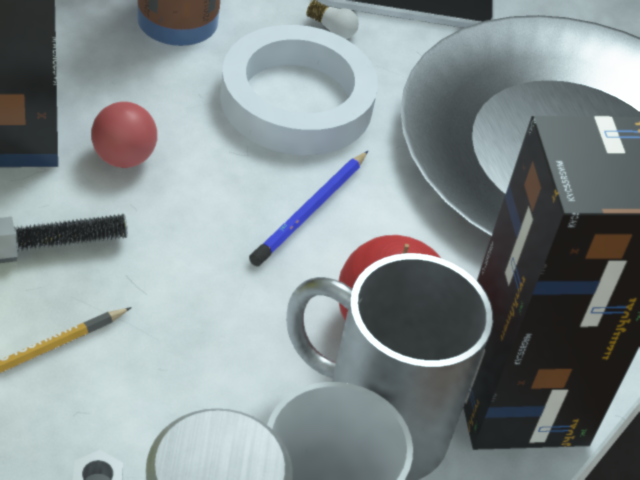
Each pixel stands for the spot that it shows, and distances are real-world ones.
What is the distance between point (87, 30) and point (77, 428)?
0.340m

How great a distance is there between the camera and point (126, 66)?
95.6 cm

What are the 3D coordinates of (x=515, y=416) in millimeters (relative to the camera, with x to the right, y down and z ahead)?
(109, 98, 756)

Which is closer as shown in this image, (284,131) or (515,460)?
(515,460)

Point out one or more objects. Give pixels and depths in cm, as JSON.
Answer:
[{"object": "bulb", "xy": [334, 19], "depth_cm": 99.2}, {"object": "pencil", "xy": [305, 211], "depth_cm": 87.3}]

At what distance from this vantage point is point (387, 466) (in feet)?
2.307

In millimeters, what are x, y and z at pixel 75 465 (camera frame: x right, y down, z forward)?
(-130, 120, 722)

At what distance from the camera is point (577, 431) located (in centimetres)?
77.5

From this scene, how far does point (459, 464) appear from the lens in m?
0.770

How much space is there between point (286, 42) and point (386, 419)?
357 millimetres

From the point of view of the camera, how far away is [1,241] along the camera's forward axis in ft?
2.648

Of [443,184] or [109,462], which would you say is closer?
[109,462]

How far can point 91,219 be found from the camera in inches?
32.79

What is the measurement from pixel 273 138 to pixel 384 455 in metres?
0.281

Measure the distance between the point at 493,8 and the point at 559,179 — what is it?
0.425 meters

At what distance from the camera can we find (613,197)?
641mm

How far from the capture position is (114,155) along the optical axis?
865 millimetres

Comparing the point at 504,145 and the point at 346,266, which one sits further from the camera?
the point at 504,145
